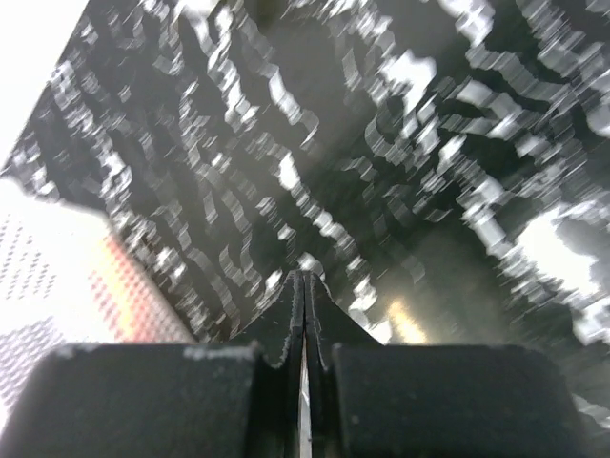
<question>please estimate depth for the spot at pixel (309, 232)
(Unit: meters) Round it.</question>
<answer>The z-distance from the camera to the spot at pixel (309, 232) is 0.32 meters.</answer>
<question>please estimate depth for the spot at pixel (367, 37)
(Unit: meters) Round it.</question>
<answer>The z-distance from the camera to the spot at pixel (367, 37) is 0.28 meters.</answer>
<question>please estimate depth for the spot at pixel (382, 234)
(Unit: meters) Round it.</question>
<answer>The z-distance from the camera to the spot at pixel (382, 234) is 0.29 meters.</answer>
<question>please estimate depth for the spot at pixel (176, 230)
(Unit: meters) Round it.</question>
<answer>The z-distance from the camera to the spot at pixel (176, 230) is 0.41 meters.</answer>
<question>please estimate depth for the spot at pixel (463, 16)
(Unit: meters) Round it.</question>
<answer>The z-distance from the camera to the spot at pixel (463, 16) is 0.25 meters.</answer>
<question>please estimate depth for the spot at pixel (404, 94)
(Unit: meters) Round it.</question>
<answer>The z-distance from the camera to the spot at pixel (404, 94) is 0.27 meters.</answer>
